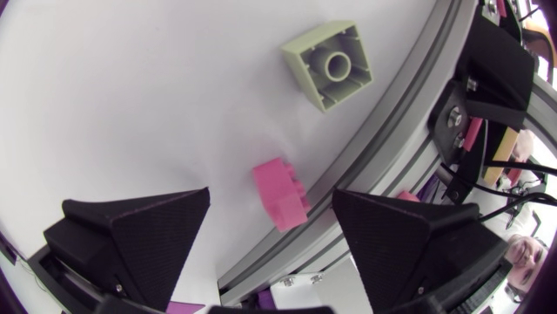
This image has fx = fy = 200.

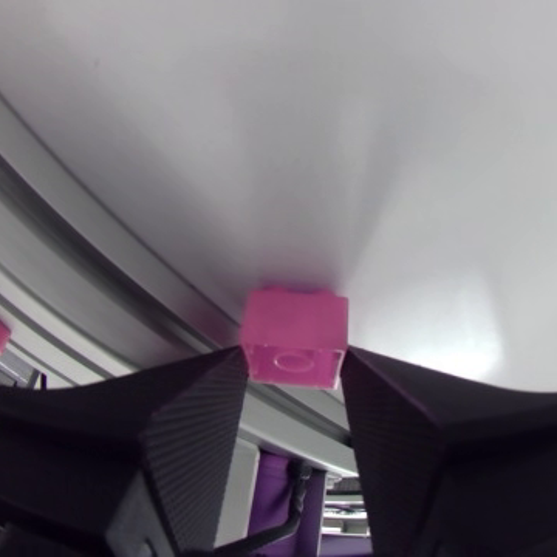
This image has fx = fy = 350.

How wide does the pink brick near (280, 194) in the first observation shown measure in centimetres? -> 2.4 centimeters
